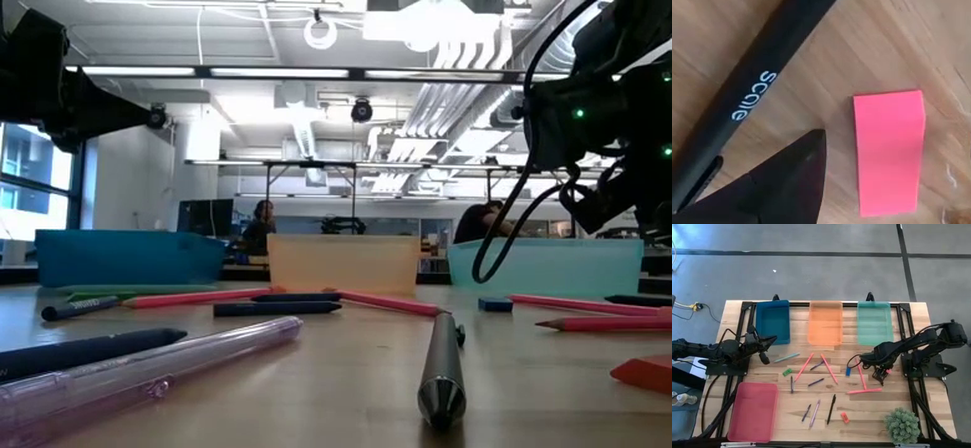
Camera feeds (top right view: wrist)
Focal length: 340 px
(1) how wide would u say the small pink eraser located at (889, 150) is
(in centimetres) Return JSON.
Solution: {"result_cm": 2.2}
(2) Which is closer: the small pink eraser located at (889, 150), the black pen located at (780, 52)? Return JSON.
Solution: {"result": "black pen"}
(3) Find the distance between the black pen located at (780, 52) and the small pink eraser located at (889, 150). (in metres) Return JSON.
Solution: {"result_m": 0.051}
